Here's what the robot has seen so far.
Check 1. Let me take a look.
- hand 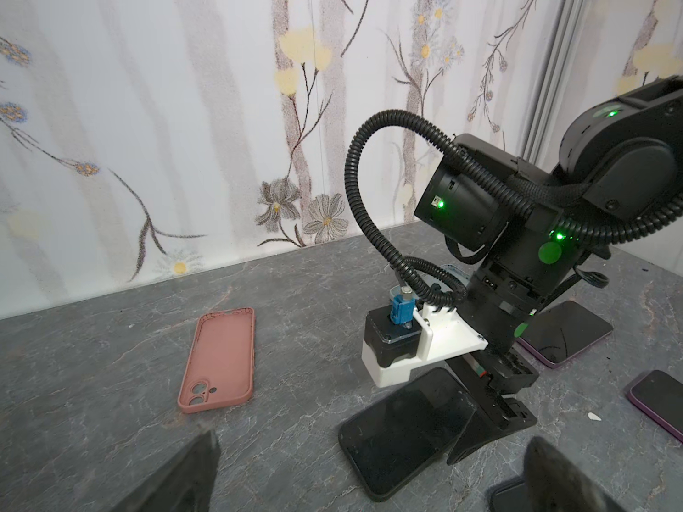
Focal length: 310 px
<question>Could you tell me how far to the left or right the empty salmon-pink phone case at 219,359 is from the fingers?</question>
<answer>I'd say 18.5 cm to the left.</answer>
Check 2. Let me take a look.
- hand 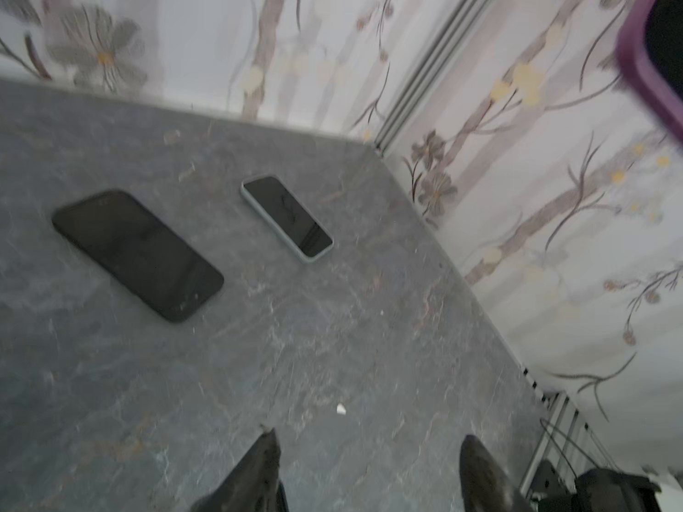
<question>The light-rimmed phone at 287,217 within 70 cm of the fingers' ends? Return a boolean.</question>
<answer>true</answer>
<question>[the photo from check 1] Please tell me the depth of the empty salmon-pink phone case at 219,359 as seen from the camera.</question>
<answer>Approximately 38.3 cm.</answer>
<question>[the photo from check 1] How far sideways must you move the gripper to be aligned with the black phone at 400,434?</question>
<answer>Approximately 3.3 cm to the right.</answer>
